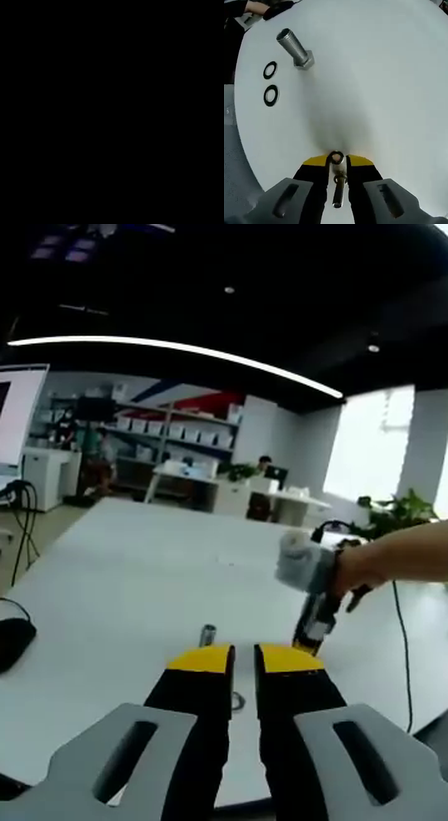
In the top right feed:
Operator: Guess how far the table at pixel (391, 80) is from the lens. Use centimeters. Round it. Digits only.
Robot: 12
Operator: Estimate the distance from the camera to the washer at pixel (336, 157). Use centimeters. Round it. Digits only.
Robot: 13
Operator: Can you tell if point (317, 52) is more than 30 centimeters away from the camera? (yes/no)
Robot: No
Operator: what depth is point (328, 133) at
Use centimeters. Round it. Digits only.
Robot: 13
Operator: Camera distance of point (400, 110) in centimeters? Round it. Digits only.
Robot: 12
Operator: Compute the norm of the vector from the table at pixel (391, 80) to the washer at pixel (336, 157). Use centimeters. Round it. Digits only.
Robot: 13
Operator: From where this photo was taken, how far away is point (374, 158) in centimeters? Round it. Digits only.
Robot: 12
